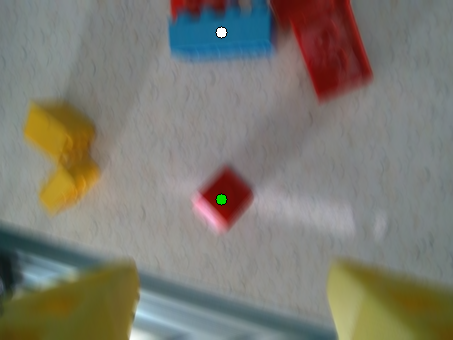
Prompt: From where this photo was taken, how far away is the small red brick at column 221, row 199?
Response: 20.7 cm

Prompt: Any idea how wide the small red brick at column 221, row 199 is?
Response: 4.2 cm

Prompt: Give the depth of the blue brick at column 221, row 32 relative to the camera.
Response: 16.2 cm

